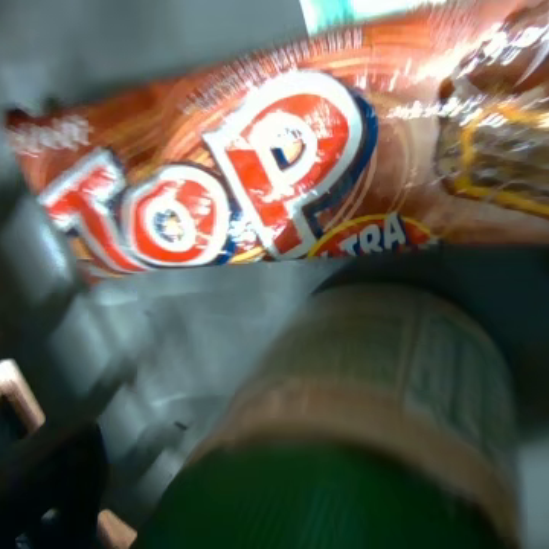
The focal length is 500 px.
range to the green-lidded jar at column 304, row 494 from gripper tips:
28 mm
